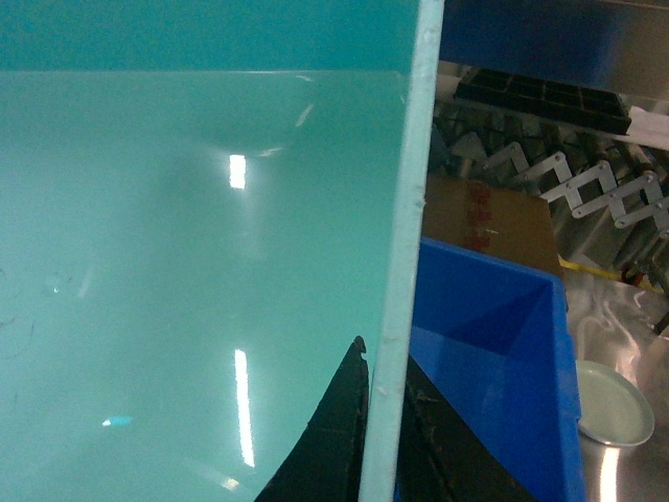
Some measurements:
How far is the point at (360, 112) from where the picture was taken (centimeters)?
16.2
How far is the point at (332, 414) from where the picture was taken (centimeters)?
7.4
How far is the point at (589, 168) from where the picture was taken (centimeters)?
114.0
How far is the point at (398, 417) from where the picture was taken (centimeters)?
7.6
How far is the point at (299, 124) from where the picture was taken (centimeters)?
16.8
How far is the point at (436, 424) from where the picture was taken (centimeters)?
7.3
